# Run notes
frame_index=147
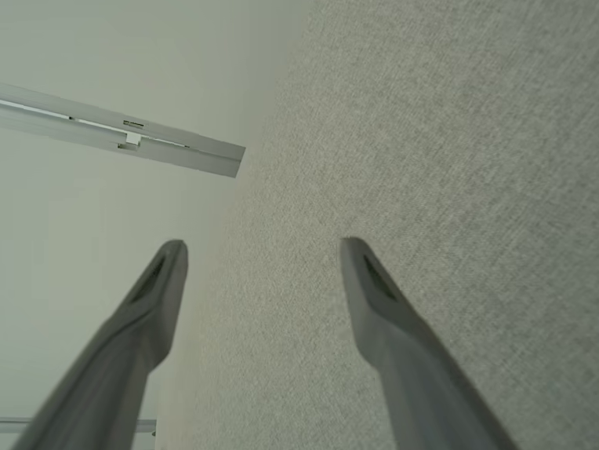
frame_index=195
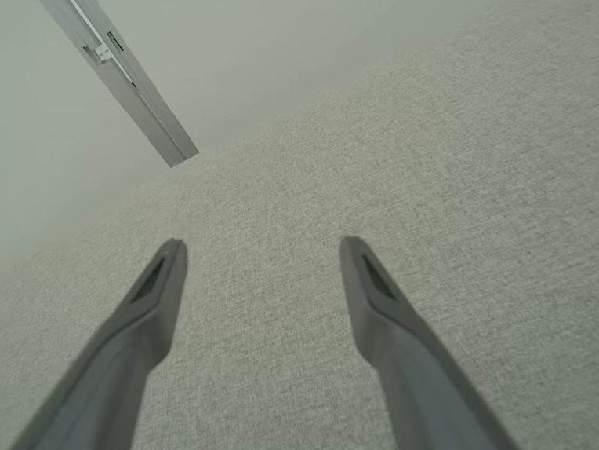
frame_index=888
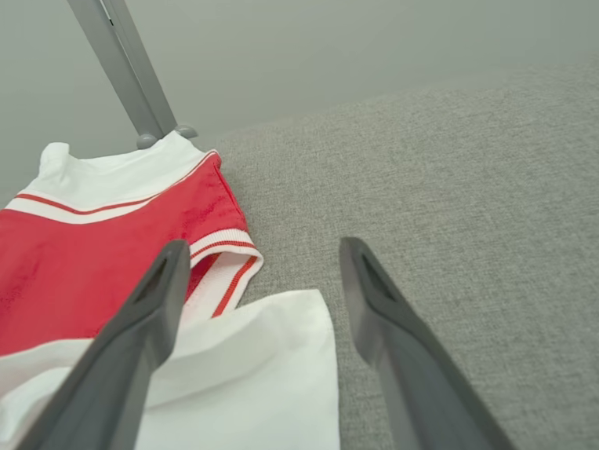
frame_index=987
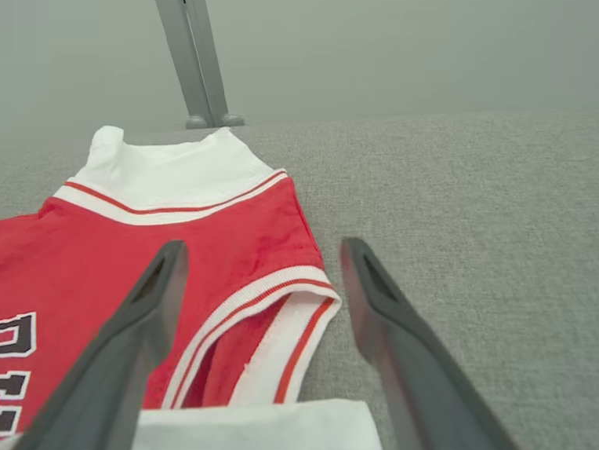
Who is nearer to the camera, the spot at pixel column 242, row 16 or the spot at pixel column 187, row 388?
the spot at pixel column 187, row 388

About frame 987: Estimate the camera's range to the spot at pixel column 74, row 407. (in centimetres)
around 5.8 cm

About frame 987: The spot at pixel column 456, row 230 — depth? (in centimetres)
around 21.6 cm

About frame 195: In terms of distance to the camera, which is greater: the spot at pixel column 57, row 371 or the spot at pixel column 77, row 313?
the spot at pixel column 77, row 313

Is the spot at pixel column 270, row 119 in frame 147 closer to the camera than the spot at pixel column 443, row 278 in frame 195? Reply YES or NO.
NO

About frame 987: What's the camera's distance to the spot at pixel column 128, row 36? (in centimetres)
around 57.9 cm

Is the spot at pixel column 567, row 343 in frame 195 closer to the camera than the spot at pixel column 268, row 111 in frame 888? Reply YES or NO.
YES

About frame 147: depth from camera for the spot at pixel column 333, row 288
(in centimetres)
around 21.9 cm

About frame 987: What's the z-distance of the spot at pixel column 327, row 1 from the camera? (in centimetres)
around 53.4 cm

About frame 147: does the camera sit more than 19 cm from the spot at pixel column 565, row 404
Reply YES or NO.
NO

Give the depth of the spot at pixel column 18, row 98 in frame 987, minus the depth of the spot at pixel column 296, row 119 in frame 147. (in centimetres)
36.1 cm

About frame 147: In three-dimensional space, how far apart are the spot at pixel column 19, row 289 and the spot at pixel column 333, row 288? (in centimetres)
around 82.6 cm

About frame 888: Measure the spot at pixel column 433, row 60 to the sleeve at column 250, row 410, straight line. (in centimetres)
around 57.4 cm

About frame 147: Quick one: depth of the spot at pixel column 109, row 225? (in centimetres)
around 76.5 cm

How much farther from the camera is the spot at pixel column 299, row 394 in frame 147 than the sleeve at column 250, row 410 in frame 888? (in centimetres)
10.1 cm

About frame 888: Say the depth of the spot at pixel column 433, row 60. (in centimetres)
around 57.6 cm

